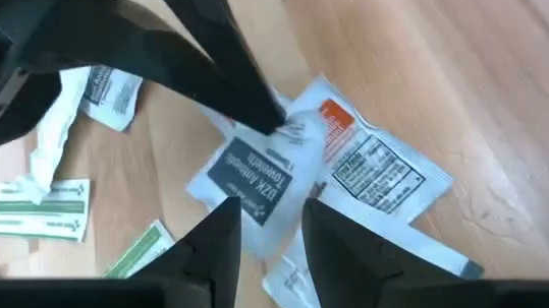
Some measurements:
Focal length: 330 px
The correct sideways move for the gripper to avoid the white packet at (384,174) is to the left.
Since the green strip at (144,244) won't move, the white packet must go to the left in the image to meet it.
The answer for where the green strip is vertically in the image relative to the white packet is down.
